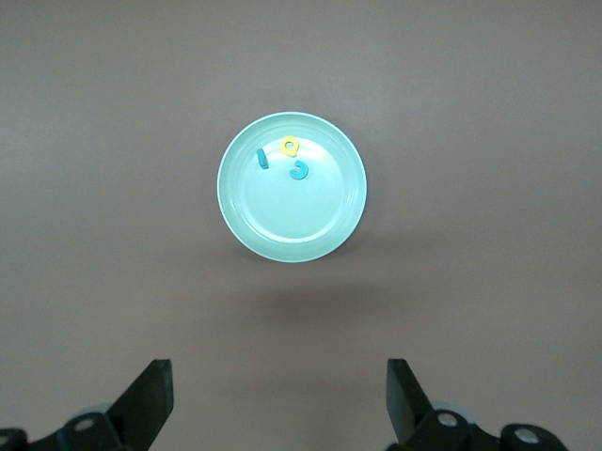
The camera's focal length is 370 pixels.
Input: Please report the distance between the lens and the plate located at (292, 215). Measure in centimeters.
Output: 50.6 cm
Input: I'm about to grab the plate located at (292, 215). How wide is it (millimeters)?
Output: 196 mm
